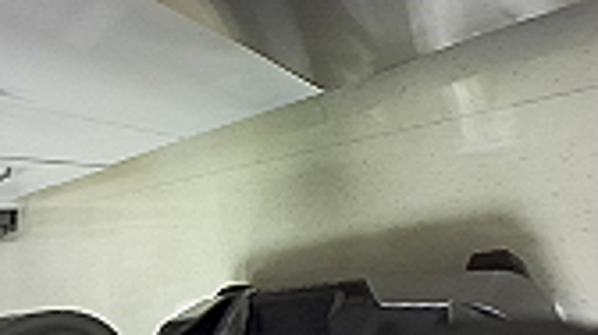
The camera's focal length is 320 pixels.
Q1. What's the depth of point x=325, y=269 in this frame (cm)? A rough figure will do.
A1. 75 centimetres

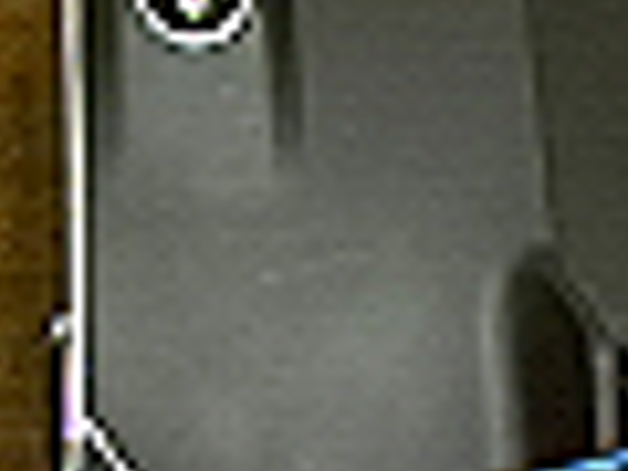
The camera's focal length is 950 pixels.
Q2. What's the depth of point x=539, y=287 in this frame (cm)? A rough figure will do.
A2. 45 centimetres

